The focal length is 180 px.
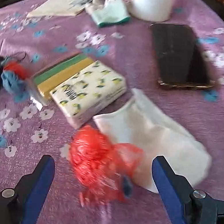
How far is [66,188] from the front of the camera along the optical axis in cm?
15.1

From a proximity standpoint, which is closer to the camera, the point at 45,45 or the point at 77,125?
the point at 77,125

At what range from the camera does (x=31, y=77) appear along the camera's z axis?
22.6 centimetres

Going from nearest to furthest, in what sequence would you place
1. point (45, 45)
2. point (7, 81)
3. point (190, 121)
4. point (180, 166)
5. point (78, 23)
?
point (180, 166)
point (190, 121)
point (7, 81)
point (45, 45)
point (78, 23)

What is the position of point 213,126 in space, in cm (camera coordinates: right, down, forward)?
(11.2, 1.6, 17.2)

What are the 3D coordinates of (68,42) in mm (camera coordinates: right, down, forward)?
(-78, -124, 294)

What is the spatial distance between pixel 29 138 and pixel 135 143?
119 mm

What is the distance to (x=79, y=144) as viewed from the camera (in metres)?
0.14

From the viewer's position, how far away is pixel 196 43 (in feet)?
0.81

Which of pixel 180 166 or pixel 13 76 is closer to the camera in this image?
pixel 180 166

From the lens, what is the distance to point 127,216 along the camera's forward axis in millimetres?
132

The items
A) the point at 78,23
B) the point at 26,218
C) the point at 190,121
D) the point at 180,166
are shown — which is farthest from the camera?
the point at 78,23

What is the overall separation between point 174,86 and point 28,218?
0.20 meters

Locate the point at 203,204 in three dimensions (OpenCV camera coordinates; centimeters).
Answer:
(4.3, 4.2, 6.5)

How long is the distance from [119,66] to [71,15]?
237 millimetres

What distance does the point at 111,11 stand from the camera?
299 mm

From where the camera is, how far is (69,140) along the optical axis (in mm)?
181

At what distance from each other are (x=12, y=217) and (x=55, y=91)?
0.510 ft

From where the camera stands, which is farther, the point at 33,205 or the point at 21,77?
the point at 21,77

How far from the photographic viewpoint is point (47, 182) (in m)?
0.10

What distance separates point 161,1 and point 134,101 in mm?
214

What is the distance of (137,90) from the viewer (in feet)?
0.64

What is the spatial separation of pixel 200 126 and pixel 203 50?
5.53 inches
